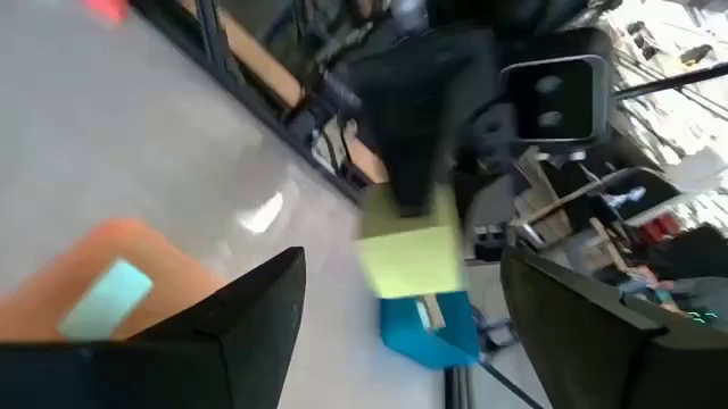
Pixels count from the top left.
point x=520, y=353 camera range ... 263.4 cm
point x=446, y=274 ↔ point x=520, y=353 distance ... 293.5 cm
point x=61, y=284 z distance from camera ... 24.8 cm
